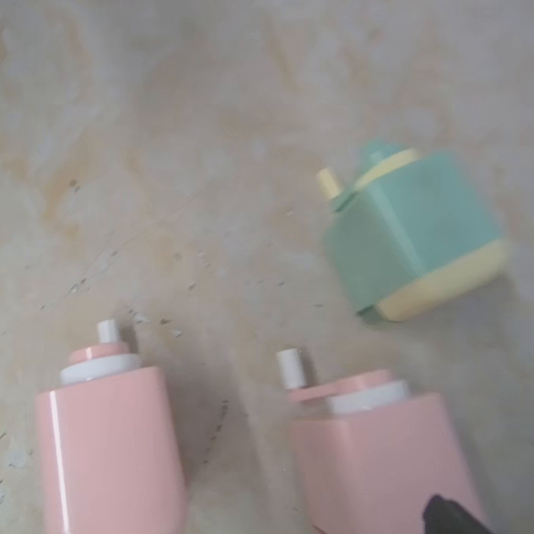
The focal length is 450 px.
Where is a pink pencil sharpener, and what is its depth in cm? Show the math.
Position in the image: (107, 440)
Edge pixels: (40, 454), (174, 432)
Apparent size = √((174 - 40)² + (454 - 432)²) = 136 px
Real size ≈ 5.2 cm
Distance = focal length × real size / apparent size = 450 × 5.2 / 136 = 17.2 cm
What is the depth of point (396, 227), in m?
0.210
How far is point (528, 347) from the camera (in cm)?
27.8
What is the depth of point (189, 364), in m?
0.256
